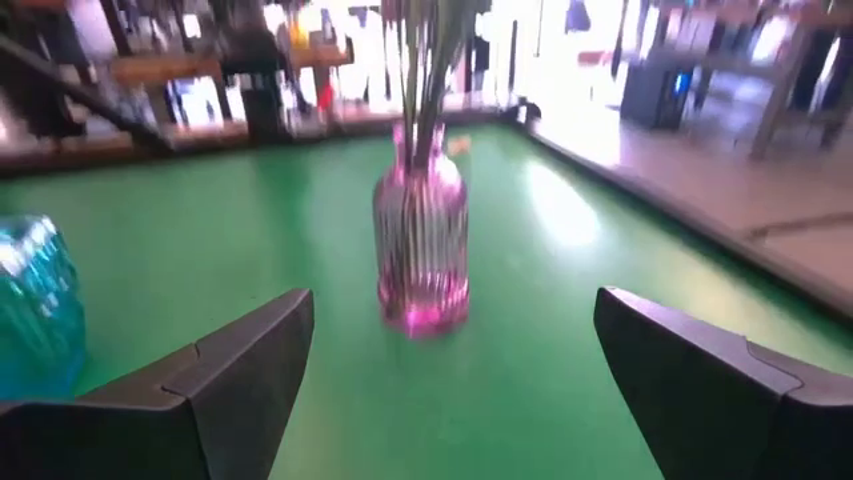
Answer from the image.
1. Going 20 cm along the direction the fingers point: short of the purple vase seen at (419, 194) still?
No
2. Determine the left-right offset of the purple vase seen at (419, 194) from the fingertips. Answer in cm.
left by 1.4
